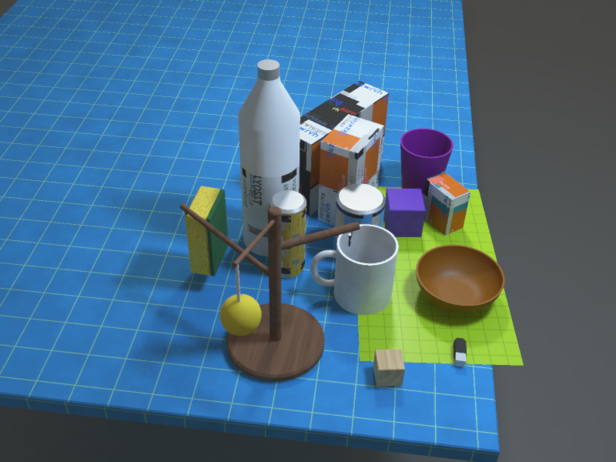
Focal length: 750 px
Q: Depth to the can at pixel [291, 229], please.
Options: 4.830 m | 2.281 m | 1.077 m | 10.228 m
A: 1.077 m
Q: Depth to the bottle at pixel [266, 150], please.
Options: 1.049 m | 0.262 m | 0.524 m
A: 1.049 m
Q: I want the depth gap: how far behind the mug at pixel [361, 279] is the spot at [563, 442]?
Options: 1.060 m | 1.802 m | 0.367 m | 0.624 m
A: 0.624 m
